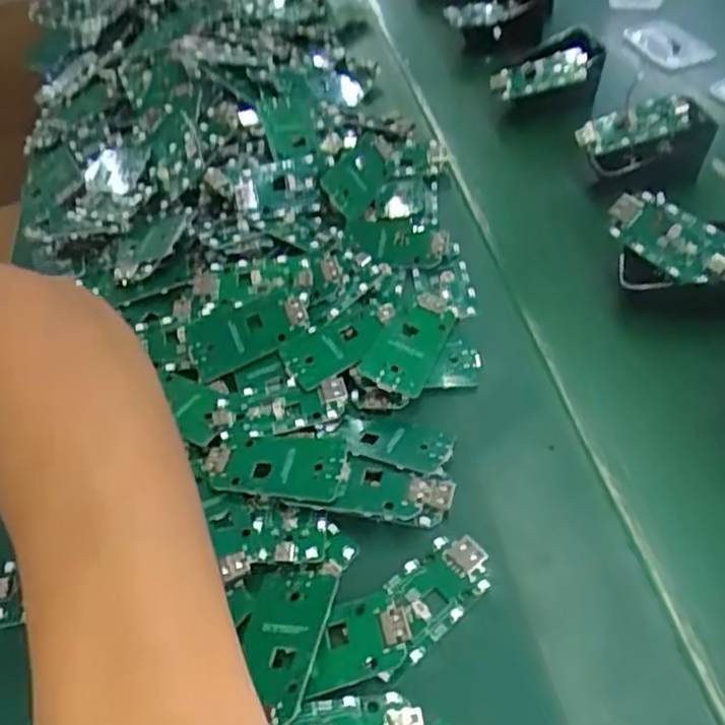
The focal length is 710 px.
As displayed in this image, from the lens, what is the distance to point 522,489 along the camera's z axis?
305mm

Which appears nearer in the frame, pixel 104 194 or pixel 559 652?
pixel 559 652

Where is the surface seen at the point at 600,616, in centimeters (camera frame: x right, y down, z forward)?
(8.9, 9.5, 26.3)

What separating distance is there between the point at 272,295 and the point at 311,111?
0.441 ft

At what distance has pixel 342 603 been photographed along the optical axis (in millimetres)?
278

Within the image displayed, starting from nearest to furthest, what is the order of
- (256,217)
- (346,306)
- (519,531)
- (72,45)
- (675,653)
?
(675,653) < (519,531) < (346,306) < (256,217) < (72,45)

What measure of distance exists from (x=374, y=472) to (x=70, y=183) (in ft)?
1.045

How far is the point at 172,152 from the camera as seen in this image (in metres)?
0.426

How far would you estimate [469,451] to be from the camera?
1.045 ft

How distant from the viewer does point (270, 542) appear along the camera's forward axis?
0.974 ft

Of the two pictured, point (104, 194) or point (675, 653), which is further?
point (104, 194)

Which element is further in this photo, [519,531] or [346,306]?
[346,306]

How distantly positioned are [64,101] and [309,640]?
499mm

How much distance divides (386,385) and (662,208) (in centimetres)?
17.1

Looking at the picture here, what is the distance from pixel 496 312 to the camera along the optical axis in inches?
14.60

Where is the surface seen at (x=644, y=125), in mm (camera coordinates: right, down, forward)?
(168, -141, 421)

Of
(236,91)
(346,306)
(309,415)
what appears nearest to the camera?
(309,415)

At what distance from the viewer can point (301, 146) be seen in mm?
424

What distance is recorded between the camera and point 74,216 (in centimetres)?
45.6

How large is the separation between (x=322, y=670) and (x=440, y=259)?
0.733 ft

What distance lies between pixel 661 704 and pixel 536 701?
42mm

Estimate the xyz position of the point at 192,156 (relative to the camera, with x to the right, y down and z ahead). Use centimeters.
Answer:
(-10.0, -12.1, 41.6)

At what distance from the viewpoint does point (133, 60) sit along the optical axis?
1.739 ft
